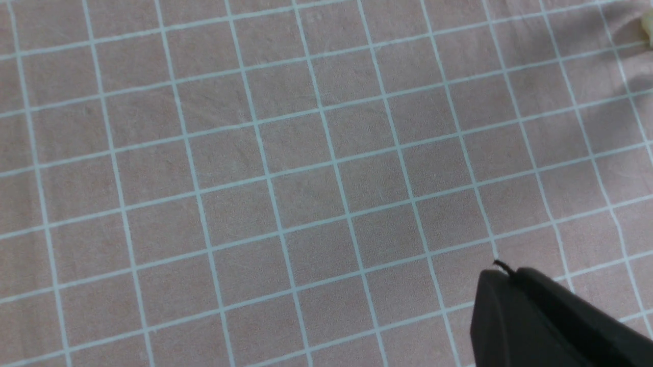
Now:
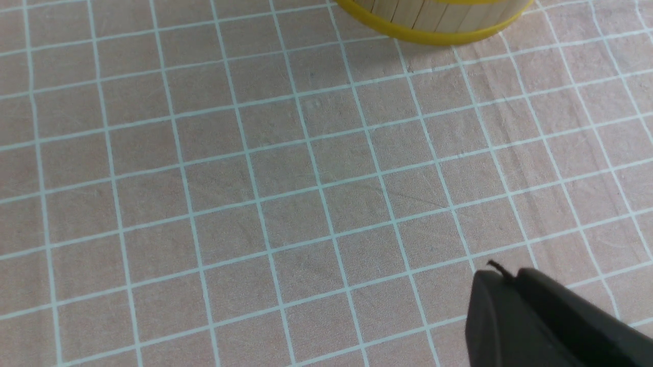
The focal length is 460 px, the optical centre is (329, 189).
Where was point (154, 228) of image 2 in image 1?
[147, 150]
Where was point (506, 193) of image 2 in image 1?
[517, 119]
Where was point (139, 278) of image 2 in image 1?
[133, 200]
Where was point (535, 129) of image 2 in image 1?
[552, 50]
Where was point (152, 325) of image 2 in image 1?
[149, 249]
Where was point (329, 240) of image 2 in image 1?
[330, 166]
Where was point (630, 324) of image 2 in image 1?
[635, 254]
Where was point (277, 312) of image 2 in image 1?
[277, 237]
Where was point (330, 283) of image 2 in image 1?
[331, 210]
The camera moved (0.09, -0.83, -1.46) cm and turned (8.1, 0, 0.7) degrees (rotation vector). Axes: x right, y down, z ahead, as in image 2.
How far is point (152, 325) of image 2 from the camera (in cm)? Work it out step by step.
Match in image 1: (149, 249)
Lens distortion: small
Corrected for the turn = (149, 249) rotated by (-8.1, 0, -0.7) degrees = (145, 319)
Disparity in x = 145 - 152 = -7 px, too small to triangulate
Estimated depth ~ 30.3 cm
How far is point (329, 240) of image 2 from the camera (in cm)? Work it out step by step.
Match in image 1: (330, 166)
Lens distortion: small
Corrected for the turn = (330, 166) rotated by (-8.1, 0, -0.7) degrees = (330, 231)
Disparity in y = 231 - 240 = -9 px, too small to triangulate
Estimated depth ~ 33.7 cm
